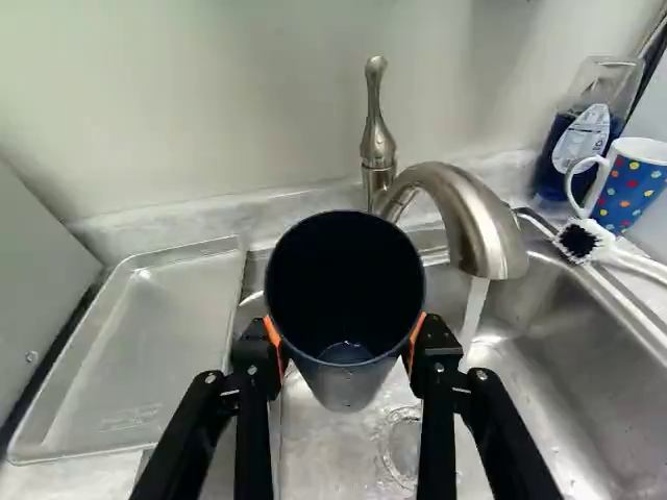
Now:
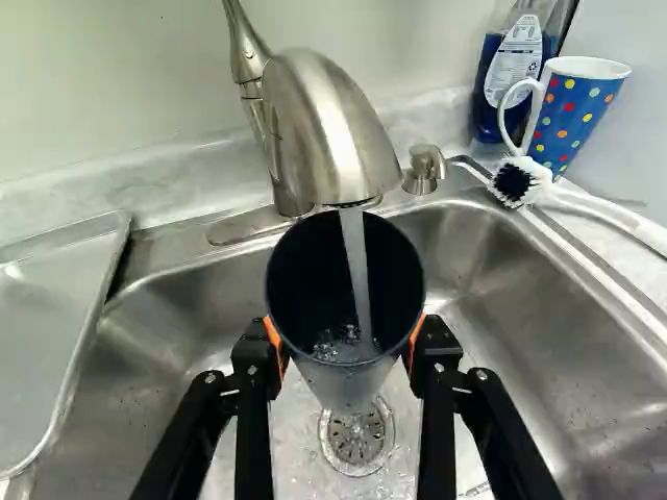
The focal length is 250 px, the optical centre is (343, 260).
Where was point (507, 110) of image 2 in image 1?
[572, 177]
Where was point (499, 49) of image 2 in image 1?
[569, 127]
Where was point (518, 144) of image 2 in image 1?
[582, 205]
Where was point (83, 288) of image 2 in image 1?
[216, 294]
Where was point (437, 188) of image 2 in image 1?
hidden
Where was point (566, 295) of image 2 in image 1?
[624, 346]
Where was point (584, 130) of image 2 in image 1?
[645, 203]
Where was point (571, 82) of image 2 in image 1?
[636, 164]
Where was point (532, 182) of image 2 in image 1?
[596, 244]
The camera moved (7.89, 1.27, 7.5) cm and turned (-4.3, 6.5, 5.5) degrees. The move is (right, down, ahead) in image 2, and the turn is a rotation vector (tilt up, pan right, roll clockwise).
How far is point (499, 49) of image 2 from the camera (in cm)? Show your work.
Same point in image 1: (569, 127)
Lens distortion: small
Without the rotation = (569, 127) rotated by (4.3, -6.5, -5.5) degrees = (517, 96)
Disparity in y = 96 - 49 = 47 px
Pixels from centre = 96 - 260 = -164 px
Depth = (focal length × move down - pixels from centre × move ahead) / disparity = (250 × 1.27 - (-164) × 7.5) / 47 = (317.5 - (-1230)) / 47 = 1547.5 / 47 = 32.9 cm
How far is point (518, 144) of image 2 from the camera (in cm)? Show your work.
Same point in image 1: (582, 205)
Lens distortion: small
Without the rotation = (582, 205) rotated by (4.3, -6.5, -5.5) degrees = (531, 171)
Disparity in y = 171 - 144 = 27 px
Pixels from centre = 171 - 260 = -89 px
Depth = (focal length × move down - pixels from centre × move ahead) / disparity = (250 × 1.27 - (-89) × 7.5) / 27 = (317.5 - (-667.5)) / 27 = 985 / 27 = 36.5 cm
